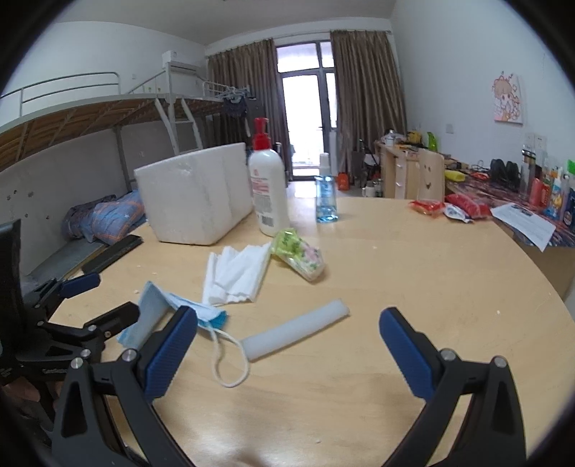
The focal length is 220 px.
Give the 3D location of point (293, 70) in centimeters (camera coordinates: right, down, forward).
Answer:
(9.0, -302.5, 294.1)

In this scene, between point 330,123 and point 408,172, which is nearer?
point 408,172

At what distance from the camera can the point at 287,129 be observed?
3417mm

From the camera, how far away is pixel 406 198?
1505 millimetres

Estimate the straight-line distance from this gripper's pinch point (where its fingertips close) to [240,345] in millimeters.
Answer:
93

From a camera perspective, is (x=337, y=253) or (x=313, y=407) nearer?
(x=313, y=407)

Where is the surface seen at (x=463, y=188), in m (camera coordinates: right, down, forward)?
(0.638, -0.204, 0.593)

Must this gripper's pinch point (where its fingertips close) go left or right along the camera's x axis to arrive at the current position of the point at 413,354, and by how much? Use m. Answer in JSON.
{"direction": "right", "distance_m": 0.049}

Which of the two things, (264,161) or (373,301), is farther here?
(264,161)

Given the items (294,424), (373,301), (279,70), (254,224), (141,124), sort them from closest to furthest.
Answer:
1. (294,424)
2. (373,301)
3. (254,224)
4. (141,124)
5. (279,70)

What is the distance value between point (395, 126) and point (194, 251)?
3.612 m

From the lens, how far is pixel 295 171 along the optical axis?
12.701 feet

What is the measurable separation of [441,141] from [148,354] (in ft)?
8.190

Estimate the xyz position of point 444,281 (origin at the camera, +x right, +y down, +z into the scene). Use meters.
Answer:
(0.201, 0.048, 0.230)

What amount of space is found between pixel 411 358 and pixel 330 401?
3.84 inches

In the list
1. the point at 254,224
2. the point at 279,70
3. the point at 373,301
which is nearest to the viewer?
the point at 373,301

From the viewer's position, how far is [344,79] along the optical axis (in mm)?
2689

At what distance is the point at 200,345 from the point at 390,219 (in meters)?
0.387

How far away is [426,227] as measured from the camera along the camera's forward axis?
0.361 metres

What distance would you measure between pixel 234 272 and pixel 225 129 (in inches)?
160.85

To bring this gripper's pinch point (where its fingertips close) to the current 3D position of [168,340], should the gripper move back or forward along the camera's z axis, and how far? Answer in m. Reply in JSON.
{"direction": "back", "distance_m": 0.054}

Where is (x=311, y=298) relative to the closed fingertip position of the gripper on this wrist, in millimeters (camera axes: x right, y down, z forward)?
(26, 24, 111)

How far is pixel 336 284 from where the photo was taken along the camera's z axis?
25.7 cm

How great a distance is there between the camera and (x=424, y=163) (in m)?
0.866

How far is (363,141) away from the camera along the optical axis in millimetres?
2834

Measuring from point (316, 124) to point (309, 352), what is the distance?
389.6cm

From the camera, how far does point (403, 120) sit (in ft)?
8.928
